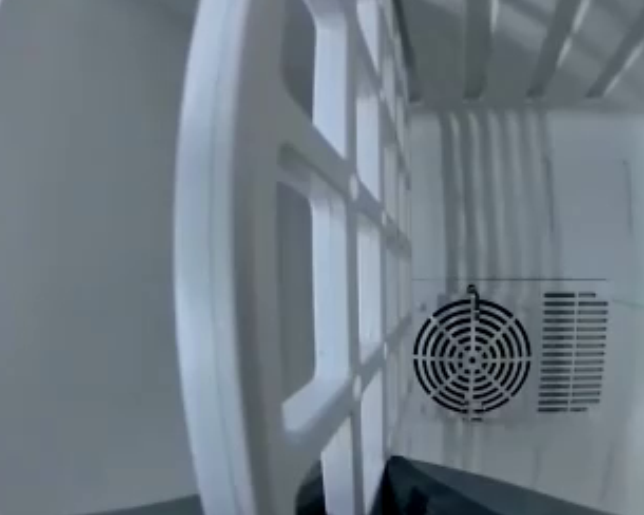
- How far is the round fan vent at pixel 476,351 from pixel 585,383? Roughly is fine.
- ~9 cm
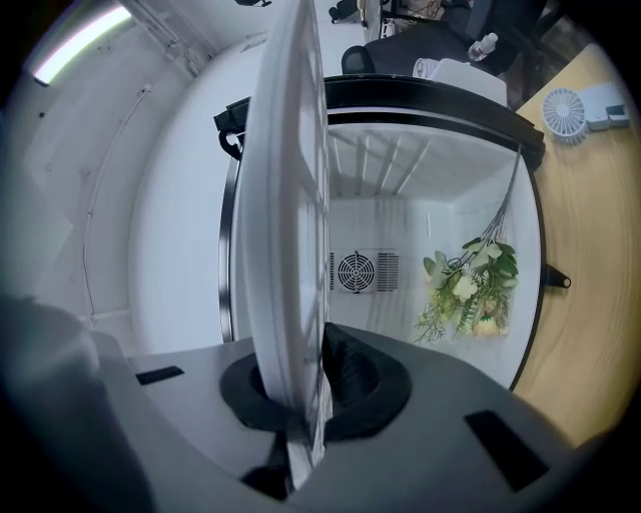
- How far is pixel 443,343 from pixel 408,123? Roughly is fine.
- ~35 cm
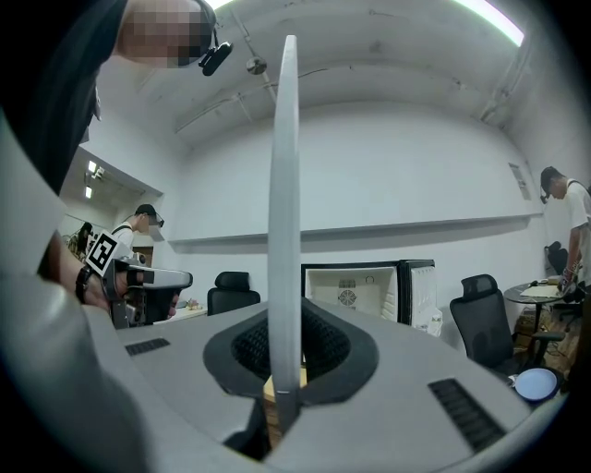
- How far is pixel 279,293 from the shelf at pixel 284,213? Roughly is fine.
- ~4 cm
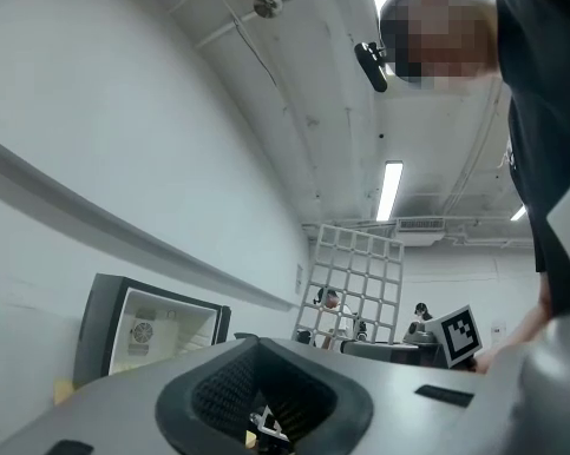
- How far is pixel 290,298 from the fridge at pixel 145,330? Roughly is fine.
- ~245 cm
